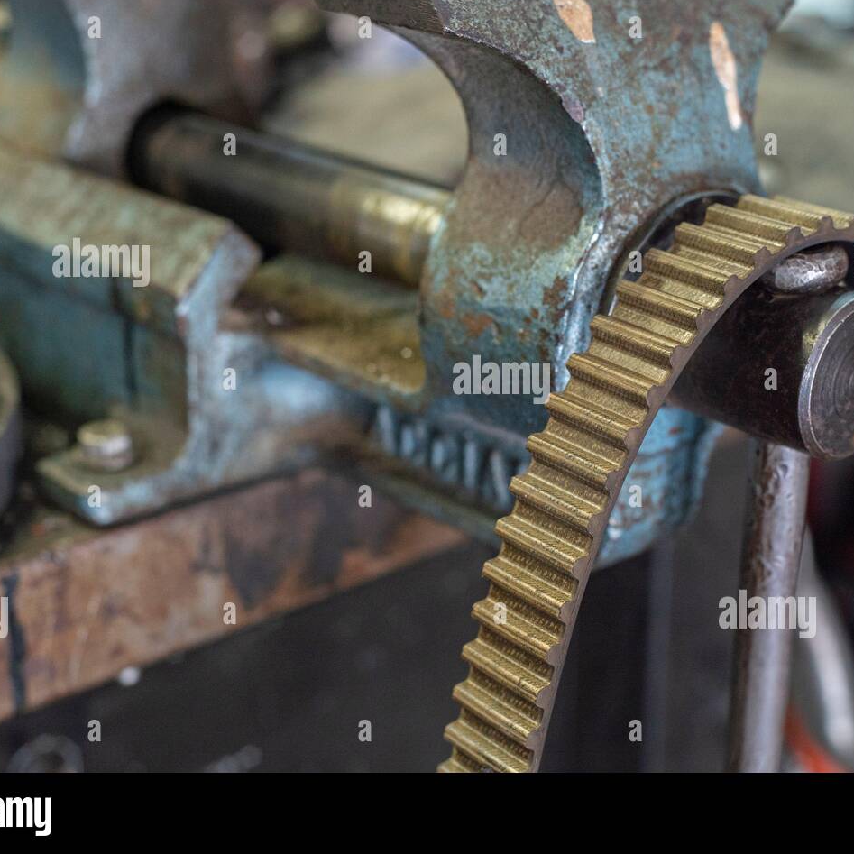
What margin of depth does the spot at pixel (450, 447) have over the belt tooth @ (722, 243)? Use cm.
about 9.3 centimeters
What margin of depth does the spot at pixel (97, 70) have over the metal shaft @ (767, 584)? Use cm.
about 11.9 centimeters
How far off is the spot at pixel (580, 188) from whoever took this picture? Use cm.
about 48.0 centimeters
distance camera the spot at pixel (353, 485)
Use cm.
about 59.7 centimeters
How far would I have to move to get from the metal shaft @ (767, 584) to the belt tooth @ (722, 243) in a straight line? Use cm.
about 9.2 centimeters
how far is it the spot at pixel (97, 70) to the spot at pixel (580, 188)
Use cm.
about 20.8 centimeters
